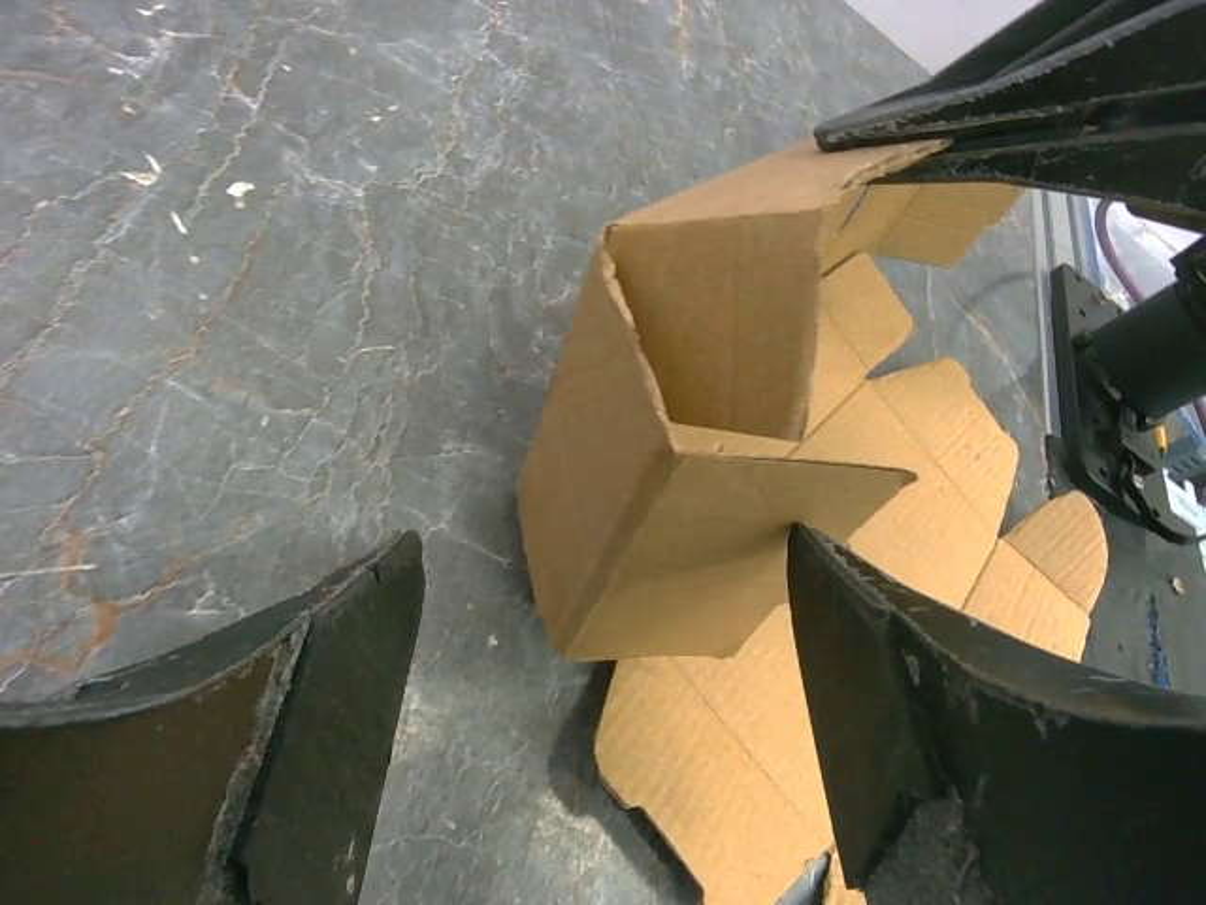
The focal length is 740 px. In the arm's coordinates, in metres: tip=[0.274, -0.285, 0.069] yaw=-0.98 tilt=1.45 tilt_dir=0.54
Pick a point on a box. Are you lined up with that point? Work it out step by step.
Box: at (735, 321)
Where the gripper would land, going straight down: (603, 550)
Gap right in the image ≈ 0.006 m
Gap up in the image ≈ 0.027 m
Image right, in the arm's axes = (cos(yaw), sin(yaw)) = (cos(-0.98), sin(-0.98)) = (0.557, -0.830)
Image up, in the arm's axes = (-sin(yaw), cos(yaw)) = (0.830, 0.557)
Move = gap right × image right + gap up × image up = 0.006 × (0.557, -0.830) + 0.027 × (0.830, 0.557) = (0.026, 0.010) m
New position = tip + move = (0.274, -0.285) + (0.026, 0.010) = (0.300, -0.275) m
Distance to move = √(0.026² + 0.010²) = 0.028 m
Lined up (within 0.02 m)? 0.028 ≥ 0.02, so no
